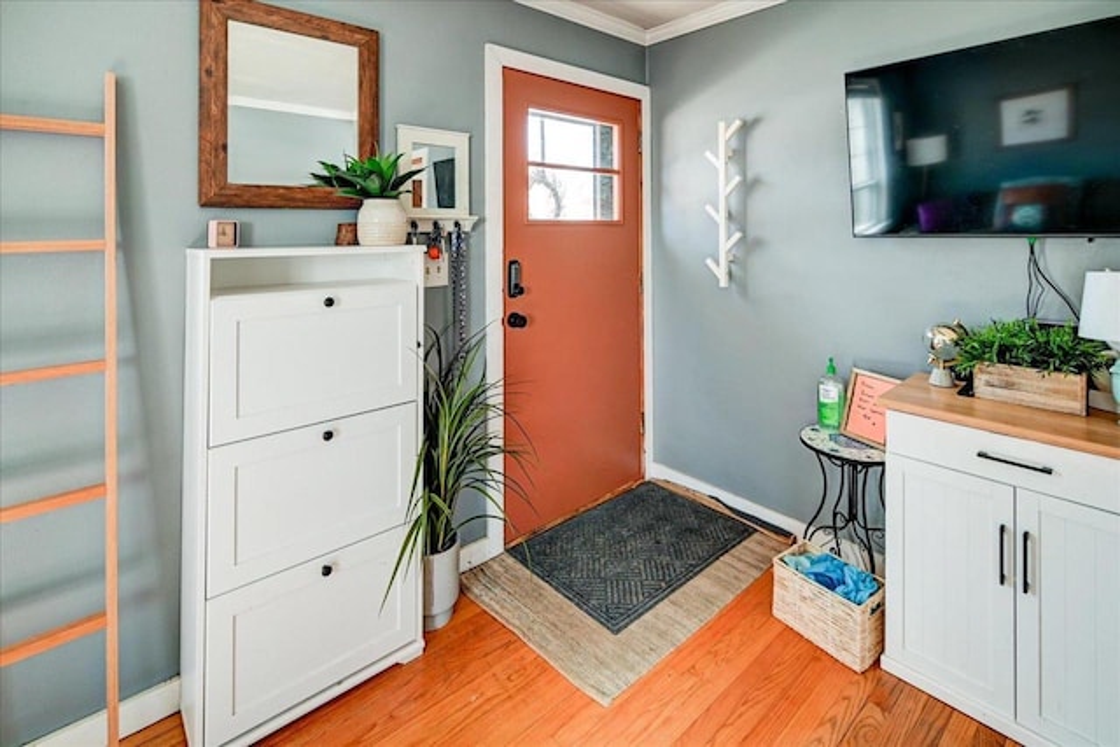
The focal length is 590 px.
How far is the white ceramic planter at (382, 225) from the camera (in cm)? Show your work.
Edge pixels: (355, 223), (409, 223)
Real span ≈ 16.7 cm
Apparent span = 409 - 355 = 54 px
Depth = focal length * real span / apparent span = 590 * 16.7 / 54 = 182.5 cm
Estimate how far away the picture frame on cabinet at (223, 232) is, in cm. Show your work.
Edge pixels: (207, 233), (240, 233)
Real span ≈ 9.2 cm
Apparent span = 240 - 207 = 33 px
Depth = focal length * real span / apparent span = 590 * 9.2 / 33 = 164.5 cm
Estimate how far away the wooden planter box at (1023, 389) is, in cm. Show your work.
Edge pixels: (972, 380), (1087, 395)
Real span ≈ 32.3 cm
Apparent span = sqrt((1087 - 972)^2 + (395 - 380)^2) = 116 px
Depth = focal length * real span / apparent span = 590 * 32.3 / 116 = 164.3 cm
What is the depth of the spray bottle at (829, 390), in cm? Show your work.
Edge pixels: (831, 357), (831, 431)
Real span ≈ 29.5 cm
Apparent span = 431 - 357 = 74 px
Depth = focal length * real span / apparent span = 590 * 29.5 / 74 = 235.2 cm
